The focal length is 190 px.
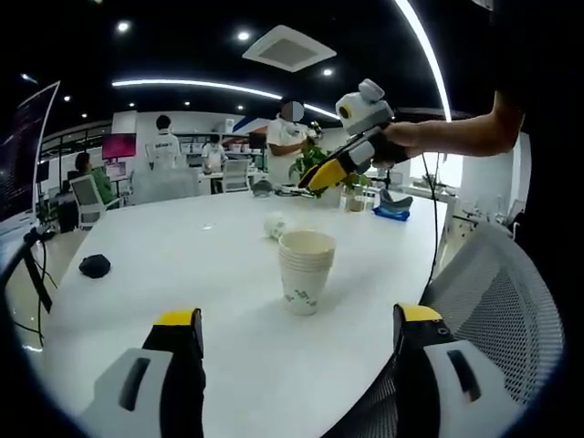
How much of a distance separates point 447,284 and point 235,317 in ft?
1.23

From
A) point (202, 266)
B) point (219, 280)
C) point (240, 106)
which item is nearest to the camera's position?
point (219, 280)

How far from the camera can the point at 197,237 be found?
50.2 centimetres

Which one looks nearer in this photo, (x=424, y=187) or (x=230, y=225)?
(x=230, y=225)

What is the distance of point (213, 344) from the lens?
0.19m

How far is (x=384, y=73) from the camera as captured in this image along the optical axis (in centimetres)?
265.2

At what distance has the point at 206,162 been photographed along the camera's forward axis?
149.21 inches

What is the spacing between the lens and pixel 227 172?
2.91 m

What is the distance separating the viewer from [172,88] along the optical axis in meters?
2.95

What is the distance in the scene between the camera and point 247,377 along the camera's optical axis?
0.15 m

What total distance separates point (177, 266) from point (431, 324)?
42.6 centimetres

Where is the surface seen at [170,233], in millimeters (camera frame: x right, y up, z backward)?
(-391, -48, -508)

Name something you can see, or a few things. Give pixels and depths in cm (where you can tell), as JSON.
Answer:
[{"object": "grey mesh chair", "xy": [497, 292]}, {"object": "white table", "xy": [182, 255], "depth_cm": 39.3}]

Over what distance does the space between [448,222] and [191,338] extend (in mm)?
3685

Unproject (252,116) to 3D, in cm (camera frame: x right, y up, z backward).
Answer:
(-135.1, 313.2, -529.5)

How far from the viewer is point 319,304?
283mm

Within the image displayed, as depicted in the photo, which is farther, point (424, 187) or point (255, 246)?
point (424, 187)

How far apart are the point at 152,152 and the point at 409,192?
13.403 feet
